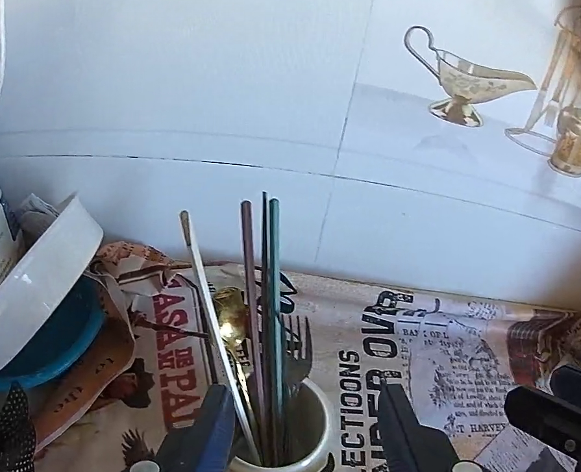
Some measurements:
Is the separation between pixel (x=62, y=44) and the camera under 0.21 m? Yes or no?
no

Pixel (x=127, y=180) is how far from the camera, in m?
0.384 m

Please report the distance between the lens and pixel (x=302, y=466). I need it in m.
0.227 m

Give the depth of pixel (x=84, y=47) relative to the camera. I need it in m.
0.300 m

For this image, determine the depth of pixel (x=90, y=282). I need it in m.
0.346 m

